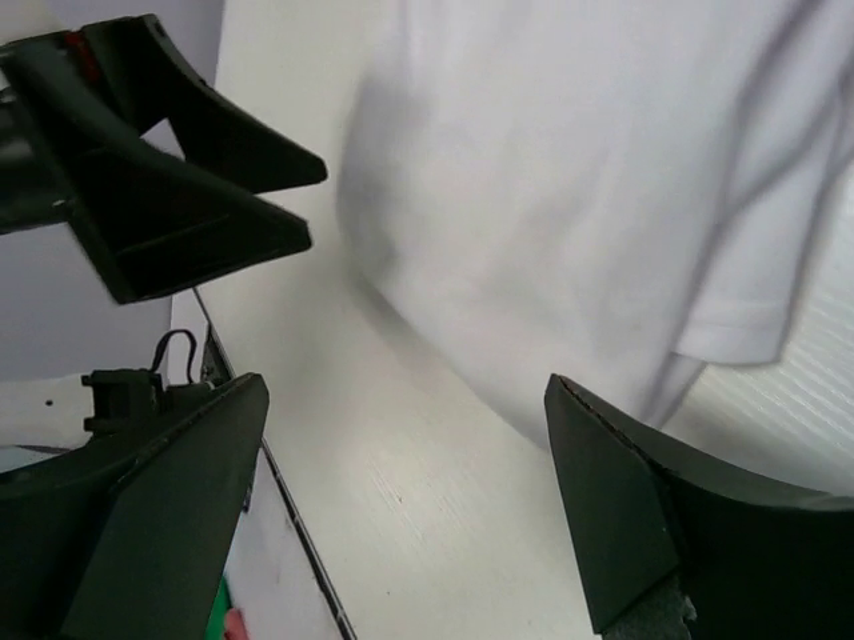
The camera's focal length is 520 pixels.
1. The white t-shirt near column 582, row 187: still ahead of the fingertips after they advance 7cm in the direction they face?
yep
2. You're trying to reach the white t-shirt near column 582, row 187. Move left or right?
right
